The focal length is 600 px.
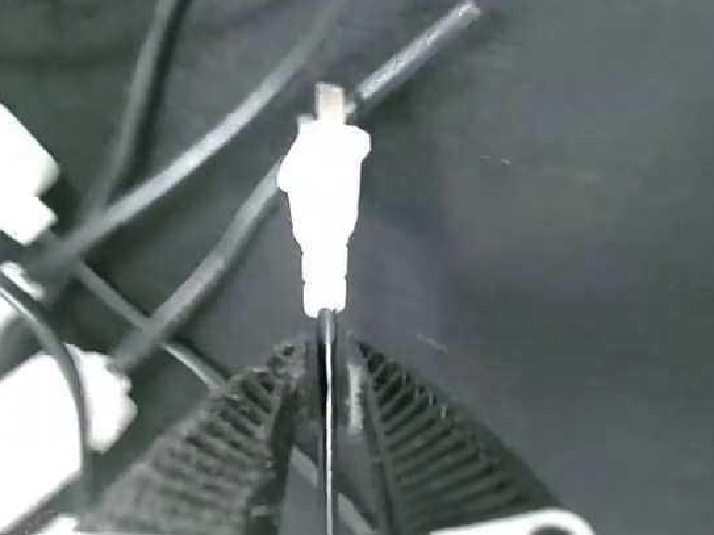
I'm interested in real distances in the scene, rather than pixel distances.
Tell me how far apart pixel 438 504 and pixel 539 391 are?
0.305ft

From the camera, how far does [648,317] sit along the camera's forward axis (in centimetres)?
16.4

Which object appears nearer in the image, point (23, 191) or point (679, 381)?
point (23, 191)

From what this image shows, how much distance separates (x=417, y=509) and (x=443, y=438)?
1.5 cm

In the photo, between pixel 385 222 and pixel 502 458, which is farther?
pixel 385 222

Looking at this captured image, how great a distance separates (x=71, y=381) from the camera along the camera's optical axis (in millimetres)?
156

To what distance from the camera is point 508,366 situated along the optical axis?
168 millimetres

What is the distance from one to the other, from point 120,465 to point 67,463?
0.018 metres

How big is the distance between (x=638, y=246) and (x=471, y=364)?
0.055m

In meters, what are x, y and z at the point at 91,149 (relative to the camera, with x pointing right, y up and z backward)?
(-0.070, 0.031, -0.159)

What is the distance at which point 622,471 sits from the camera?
174mm

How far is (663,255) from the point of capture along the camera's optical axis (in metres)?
0.160

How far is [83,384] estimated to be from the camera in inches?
6.27

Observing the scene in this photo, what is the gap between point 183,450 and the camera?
0.093m

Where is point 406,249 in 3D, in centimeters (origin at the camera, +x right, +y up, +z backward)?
(1.4, 0.5, -16.2)

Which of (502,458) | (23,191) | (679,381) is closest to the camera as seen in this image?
(502,458)

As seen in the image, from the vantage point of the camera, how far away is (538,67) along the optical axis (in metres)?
0.151

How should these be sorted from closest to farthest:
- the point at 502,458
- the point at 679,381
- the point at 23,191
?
the point at 502,458 < the point at 23,191 < the point at 679,381

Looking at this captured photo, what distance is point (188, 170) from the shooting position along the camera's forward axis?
15.1 cm

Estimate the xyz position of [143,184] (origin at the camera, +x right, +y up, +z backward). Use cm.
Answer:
(-5.4, 2.1, -15.3)

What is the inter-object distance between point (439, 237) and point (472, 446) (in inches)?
2.97

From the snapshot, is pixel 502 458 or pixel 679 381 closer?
pixel 502 458

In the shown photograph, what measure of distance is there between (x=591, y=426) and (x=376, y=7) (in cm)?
12.9
